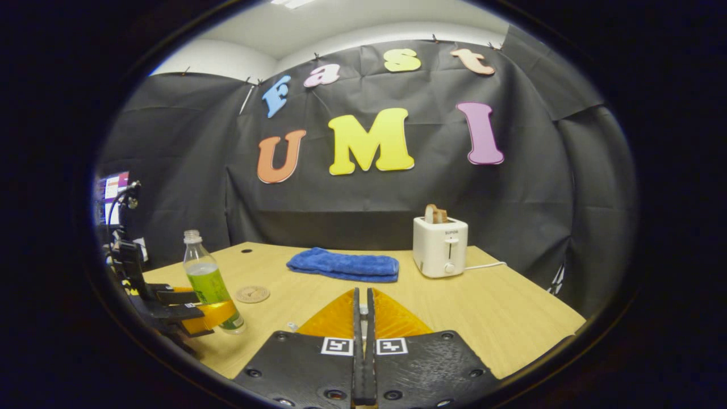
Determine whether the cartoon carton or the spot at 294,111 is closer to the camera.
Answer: I can't find the cartoon carton in this picture.
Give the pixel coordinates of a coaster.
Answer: 253,293
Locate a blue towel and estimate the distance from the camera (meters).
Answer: 343,265, 0.478 m
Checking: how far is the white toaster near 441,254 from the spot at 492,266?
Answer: Roughly 0.209 m.
